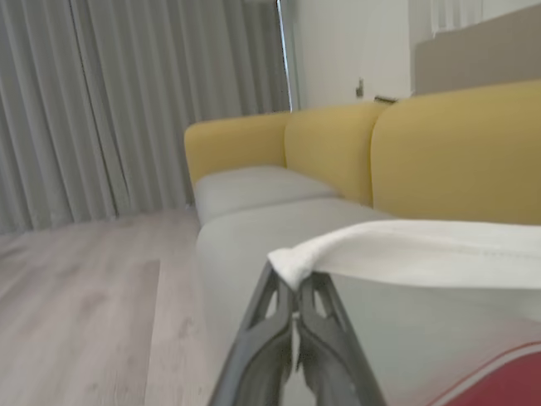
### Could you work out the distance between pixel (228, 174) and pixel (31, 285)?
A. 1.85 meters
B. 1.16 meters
B. 1.16 meters

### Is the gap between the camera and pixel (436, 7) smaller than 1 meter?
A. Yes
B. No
B. No

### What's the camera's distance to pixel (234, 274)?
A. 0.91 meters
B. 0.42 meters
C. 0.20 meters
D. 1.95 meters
A. 0.91 meters

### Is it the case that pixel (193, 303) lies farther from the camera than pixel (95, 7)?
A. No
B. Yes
A. No

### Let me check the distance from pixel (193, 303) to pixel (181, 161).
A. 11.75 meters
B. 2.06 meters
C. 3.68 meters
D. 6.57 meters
B. 2.06 meters

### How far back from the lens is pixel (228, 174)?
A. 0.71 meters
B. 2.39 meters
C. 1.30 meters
B. 2.39 meters

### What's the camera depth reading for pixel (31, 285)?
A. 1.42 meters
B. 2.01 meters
B. 2.01 meters

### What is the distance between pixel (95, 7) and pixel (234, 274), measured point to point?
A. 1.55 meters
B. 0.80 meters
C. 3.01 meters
C. 3.01 meters

